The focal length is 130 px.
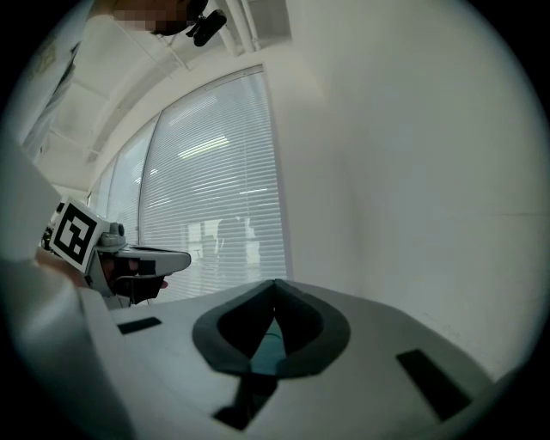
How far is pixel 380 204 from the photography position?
37.8 cm

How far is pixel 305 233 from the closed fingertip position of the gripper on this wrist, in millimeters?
389

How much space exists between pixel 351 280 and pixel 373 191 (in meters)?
0.34

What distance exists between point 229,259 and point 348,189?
0.58 m

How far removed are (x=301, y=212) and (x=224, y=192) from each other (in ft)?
1.19

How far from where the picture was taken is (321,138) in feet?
1.61

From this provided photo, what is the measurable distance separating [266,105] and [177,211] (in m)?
0.77

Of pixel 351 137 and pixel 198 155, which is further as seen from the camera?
pixel 198 155

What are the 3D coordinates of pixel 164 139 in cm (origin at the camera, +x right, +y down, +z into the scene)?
(-86.3, -61.7, 72.9)

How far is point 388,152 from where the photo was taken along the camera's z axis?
300 millimetres

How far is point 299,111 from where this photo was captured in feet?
1.72

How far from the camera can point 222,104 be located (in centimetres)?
64.4

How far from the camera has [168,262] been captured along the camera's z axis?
0.452 ft

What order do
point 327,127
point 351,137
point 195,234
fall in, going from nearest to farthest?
point 351,137 < point 327,127 < point 195,234

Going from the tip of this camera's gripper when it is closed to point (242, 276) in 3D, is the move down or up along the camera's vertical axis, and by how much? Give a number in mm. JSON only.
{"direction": "down", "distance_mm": 195}

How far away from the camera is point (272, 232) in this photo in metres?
0.52

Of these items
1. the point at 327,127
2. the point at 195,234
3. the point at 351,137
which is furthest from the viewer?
the point at 195,234

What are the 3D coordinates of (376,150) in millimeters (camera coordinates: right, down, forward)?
(344, -233, 346)

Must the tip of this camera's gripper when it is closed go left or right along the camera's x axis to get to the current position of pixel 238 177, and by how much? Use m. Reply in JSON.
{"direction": "left", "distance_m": 0.166}

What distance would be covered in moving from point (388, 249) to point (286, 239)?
34.3 cm

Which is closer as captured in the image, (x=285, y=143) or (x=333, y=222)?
(x=333, y=222)

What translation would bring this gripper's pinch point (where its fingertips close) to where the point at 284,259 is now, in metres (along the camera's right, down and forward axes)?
(0.039, 0.105, 0.392)

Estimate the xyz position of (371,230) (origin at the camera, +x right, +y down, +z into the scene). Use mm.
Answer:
(344, 42, 404)

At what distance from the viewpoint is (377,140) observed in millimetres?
333

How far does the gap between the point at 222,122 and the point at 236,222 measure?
600 millimetres

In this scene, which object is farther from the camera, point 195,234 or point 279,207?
point 195,234

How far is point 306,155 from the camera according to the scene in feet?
1.64
